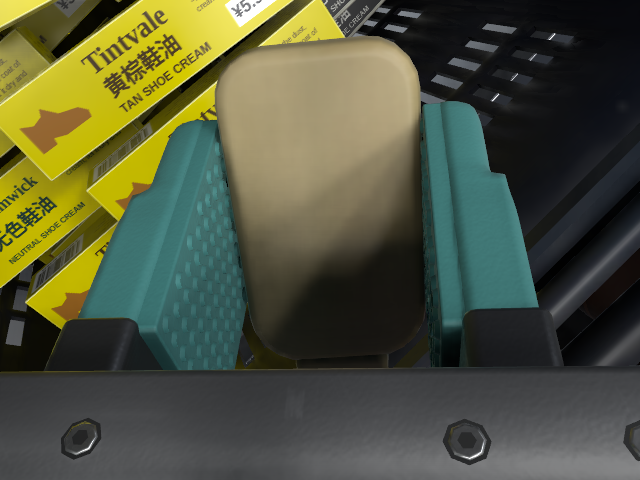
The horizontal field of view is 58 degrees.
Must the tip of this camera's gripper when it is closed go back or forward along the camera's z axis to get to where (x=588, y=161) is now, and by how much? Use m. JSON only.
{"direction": "forward", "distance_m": 0.082}

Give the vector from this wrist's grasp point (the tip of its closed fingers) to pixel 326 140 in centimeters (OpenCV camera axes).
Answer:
(-0.1, -0.6, -1.7)

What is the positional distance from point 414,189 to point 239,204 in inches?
1.41

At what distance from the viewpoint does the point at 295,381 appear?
68mm

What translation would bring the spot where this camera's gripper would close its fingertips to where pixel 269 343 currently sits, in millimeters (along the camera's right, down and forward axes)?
(-14, 37, 2)

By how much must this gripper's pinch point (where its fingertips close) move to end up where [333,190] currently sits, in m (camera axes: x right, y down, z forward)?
(0.000, 0.003, -0.013)

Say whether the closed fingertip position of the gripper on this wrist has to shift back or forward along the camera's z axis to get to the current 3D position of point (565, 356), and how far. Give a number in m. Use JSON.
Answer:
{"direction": "forward", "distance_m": 0.066}

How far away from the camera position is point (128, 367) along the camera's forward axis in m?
0.082

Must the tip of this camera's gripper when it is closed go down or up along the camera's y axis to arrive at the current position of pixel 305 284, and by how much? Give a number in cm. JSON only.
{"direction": "down", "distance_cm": 2.3}

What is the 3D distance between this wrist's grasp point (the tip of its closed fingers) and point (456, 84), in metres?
0.497

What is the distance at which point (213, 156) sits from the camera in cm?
11.5

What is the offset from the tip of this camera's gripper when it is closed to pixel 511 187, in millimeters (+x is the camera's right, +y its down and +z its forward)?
(73, -7, 98)

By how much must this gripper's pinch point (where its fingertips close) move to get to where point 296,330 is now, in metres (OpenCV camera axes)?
(-0.008, 0.034, 0.000)

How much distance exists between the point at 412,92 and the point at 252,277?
0.051 meters

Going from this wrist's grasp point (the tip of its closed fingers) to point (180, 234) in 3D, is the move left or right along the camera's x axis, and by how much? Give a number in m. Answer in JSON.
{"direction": "left", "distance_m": 0.026}

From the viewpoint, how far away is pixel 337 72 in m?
0.108

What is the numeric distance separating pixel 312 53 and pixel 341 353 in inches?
2.59

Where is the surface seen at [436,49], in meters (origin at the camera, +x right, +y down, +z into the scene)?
(0.065, -0.106, 0.325)

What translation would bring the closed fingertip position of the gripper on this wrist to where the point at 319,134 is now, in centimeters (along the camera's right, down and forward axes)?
(-0.2, -0.7, -1.8)

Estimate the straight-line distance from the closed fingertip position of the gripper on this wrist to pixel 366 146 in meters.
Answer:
0.019
